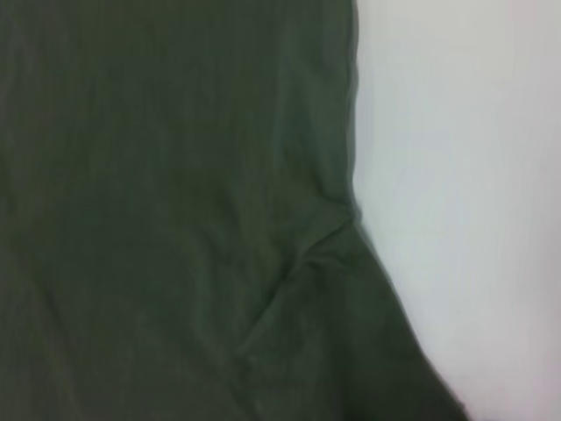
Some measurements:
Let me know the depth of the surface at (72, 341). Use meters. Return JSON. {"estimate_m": 0.263}
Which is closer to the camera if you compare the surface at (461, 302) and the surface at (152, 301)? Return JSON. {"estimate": "surface at (461, 302)"}
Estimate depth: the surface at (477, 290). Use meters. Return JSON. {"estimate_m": 0.210}
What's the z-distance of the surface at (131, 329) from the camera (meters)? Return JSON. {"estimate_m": 0.253}
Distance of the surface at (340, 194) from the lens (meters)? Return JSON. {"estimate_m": 0.231}
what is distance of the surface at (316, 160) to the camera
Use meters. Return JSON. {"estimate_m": 0.237}
